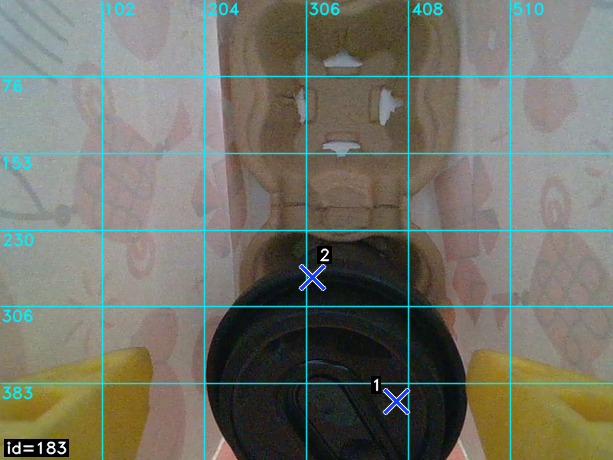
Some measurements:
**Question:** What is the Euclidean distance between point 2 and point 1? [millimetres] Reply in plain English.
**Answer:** Estimated: 42mm.

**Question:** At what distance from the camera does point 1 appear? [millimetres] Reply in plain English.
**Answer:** The camera is 104mm from point 1.

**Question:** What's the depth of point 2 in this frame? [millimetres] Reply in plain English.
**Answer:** It's roughly 113mm from the lens.

